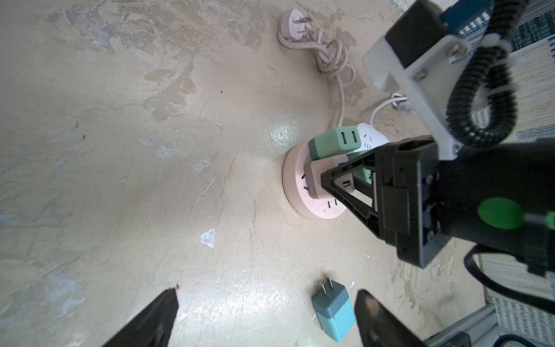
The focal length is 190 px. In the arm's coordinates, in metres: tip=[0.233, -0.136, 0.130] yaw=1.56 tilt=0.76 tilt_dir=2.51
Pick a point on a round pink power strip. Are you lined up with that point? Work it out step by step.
Round pink power strip: at (326, 208)
Spot straight below the gripper: (207, 235)
Gap right in the image ≈ 0.137 m
Gap up in the image ≈ 0.022 m
Image right, in the arm's axes = (cos(yaw), sin(yaw)) = (cos(1.56), sin(1.56)) = (0.011, 1.000)
Image up, in the arm's axes = (-sin(yaw), cos(yaw)) = (-1.000, 0.011)
Move = gap right × image right + gap up × image up = 0.137 × (0.011, 1.000) + 0.022 × (-1.000, 0.011) = (-0.020, 0.137) m
Target = tip + move = (0.233, -0.136) + (-0.020, 0.137) = (0.213, 0.001) m
Distance to move = √((-0.020)² + 0.137²) = 0.138 m
Lined up (within 0.02 m)? 0.138 ≥ 0.02, so no
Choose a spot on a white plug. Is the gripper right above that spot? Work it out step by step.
White plug: at (293, 19)
Spot straight below the gripper: (207, 235)
Gap right in the image ≈ 0.105 m
Gap up in the image ≈ 0.265 m
Image right, in the arm's axes = (cos(yaw), sin(yaw)) = (cos(1.56), sin(1.56)) = (0.011, 1.000)
Image up, in the arm's axes = (-sin(yaw), cos(yaw)) = (-1.000, 0.011)
Move = gap right × image right + gap up × image up = 0.105 × (0.011, 1.000) + 0.265 × (-1.000, 0.011) = (-0.264, 0.108) m
Target = tip + move = (0.233, -0.136) + (-0.264, 0.108) = (-0.031, -0.028) m
Distance to move = √((-0.264)² + 0.108²) = 0.285 m
Lined up (within 0.02 m)? 0.285 ≥ 0.02, so no
